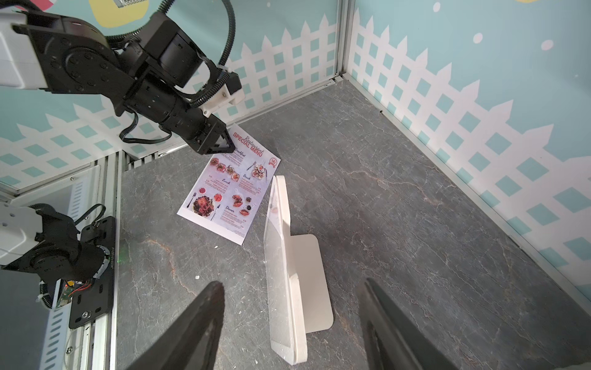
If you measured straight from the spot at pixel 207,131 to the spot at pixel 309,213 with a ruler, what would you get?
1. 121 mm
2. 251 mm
2.

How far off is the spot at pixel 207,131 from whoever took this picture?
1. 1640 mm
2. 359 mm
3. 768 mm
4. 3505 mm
2.

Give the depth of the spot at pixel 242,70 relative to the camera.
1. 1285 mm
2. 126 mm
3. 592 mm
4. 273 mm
3.

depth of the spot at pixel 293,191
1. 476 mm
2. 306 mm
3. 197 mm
1.

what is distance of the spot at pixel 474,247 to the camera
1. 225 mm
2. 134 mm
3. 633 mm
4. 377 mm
4.

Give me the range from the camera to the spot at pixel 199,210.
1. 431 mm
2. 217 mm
1.

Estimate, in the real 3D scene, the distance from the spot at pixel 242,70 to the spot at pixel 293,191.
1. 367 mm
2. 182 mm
1.

